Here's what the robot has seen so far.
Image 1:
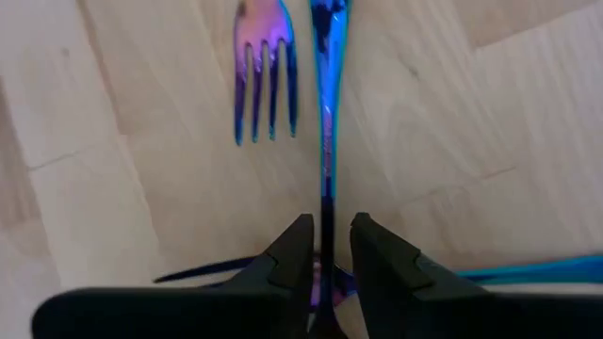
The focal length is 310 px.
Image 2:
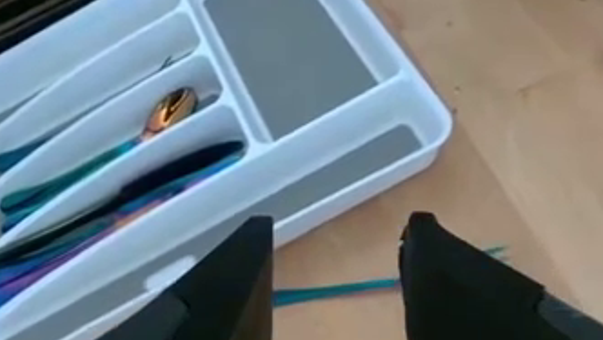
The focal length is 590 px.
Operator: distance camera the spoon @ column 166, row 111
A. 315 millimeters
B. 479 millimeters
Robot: B
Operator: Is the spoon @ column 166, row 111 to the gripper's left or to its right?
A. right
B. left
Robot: B
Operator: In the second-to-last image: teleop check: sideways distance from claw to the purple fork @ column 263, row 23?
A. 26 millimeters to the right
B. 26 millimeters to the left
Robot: B
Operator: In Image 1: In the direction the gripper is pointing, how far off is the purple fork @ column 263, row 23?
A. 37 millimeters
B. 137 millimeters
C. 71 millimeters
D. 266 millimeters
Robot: A
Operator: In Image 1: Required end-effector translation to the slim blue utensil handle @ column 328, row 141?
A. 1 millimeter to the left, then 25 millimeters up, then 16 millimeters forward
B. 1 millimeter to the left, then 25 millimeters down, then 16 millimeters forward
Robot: A
